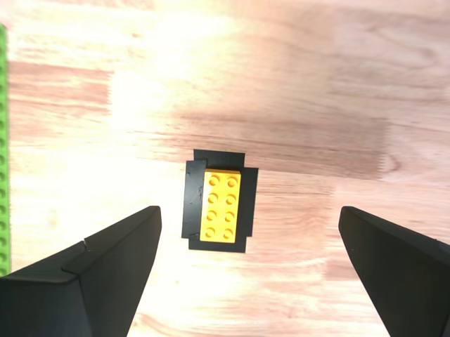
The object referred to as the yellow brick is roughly 6.7 centimetres long.
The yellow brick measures 3.2 centimetres across.
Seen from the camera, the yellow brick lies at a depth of 25.3 centimetres.
